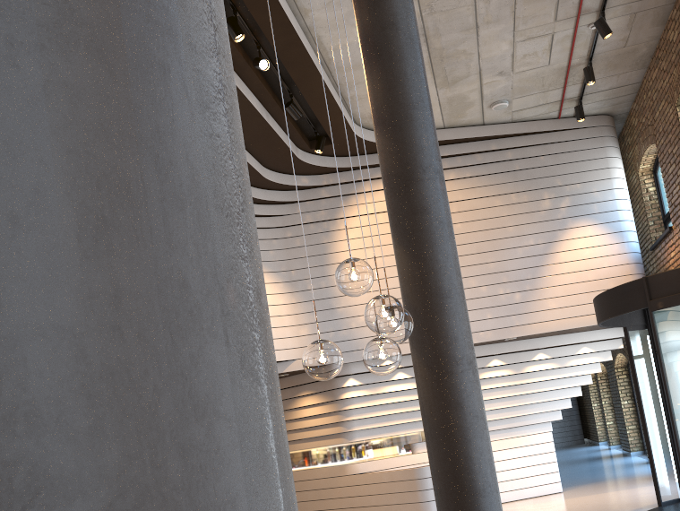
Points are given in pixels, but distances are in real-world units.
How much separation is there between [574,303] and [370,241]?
11.2ft

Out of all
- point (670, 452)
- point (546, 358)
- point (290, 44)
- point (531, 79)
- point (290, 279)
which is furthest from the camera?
point (546, 358)

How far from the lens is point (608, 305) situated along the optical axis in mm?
9337

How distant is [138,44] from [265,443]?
0.17m

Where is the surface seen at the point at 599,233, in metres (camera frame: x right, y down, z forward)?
(4.20, -0.34, 13.00)

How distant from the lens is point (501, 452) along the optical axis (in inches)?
535

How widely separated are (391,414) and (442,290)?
30.6 ft

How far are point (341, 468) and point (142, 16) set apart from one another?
43.4 ft

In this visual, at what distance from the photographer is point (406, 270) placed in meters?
4.70

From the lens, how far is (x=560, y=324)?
41.5 feet

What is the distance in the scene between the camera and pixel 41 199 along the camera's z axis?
0.26m

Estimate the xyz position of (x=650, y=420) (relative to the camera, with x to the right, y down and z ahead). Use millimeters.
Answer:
(4219, 2239, 10598)

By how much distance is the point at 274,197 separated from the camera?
12731 millimetres

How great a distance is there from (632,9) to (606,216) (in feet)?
12.6

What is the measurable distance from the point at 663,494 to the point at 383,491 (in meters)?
4.24

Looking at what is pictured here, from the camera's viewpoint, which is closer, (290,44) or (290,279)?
(290,44)

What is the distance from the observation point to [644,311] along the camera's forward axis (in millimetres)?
10976

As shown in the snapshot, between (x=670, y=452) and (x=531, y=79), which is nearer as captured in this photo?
(x=670, y=452)

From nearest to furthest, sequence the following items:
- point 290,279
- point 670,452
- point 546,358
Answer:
point 670,452
point 290,279
point 546,358

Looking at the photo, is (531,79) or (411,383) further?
(411,383)

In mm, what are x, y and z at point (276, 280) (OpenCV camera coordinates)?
(-1018, 399, 12664)

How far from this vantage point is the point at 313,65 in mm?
9734

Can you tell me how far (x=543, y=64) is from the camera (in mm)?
11230
